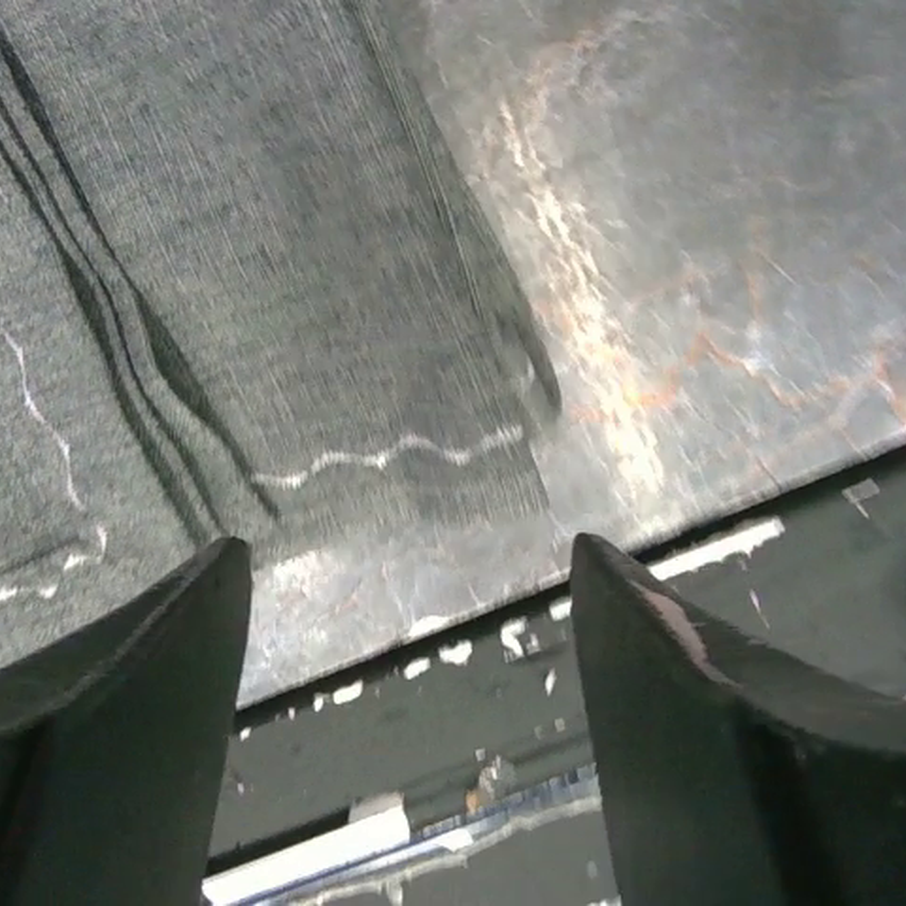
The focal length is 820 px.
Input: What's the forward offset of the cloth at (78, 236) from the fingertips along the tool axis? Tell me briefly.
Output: About 7.4 cm along the axis.
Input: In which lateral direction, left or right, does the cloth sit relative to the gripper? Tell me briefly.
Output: The answer is left.
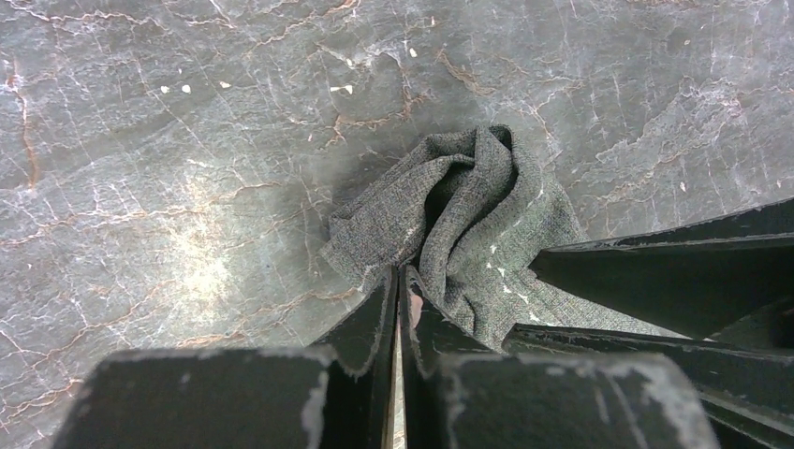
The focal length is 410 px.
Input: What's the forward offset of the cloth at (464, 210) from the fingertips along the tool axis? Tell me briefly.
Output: About 1.8 cm along the axis.
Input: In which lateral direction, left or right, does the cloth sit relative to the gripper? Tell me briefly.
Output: The answer is right.
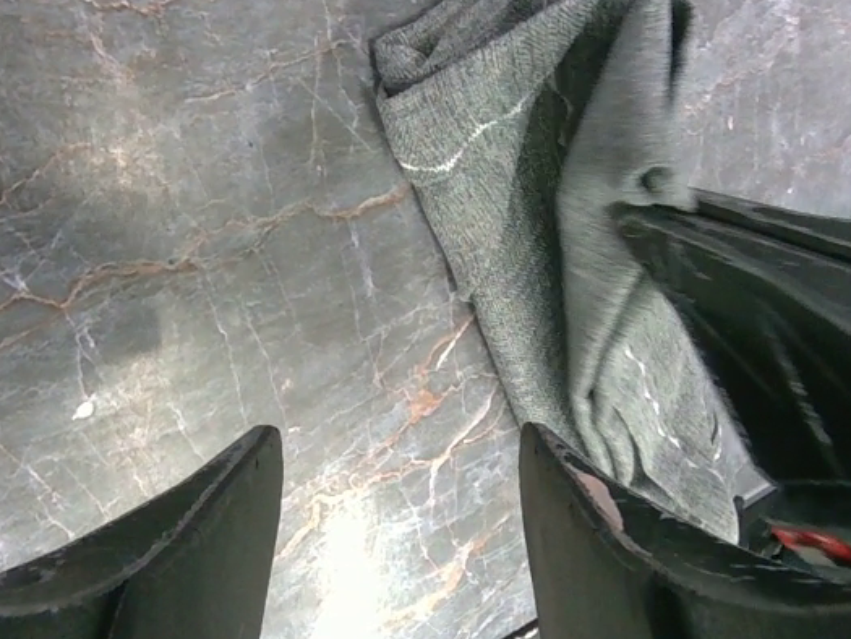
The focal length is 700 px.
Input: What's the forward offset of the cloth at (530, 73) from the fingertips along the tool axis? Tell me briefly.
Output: About 8.6 cm along the axis.
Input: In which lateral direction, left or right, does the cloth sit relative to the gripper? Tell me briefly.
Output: The answer is right.
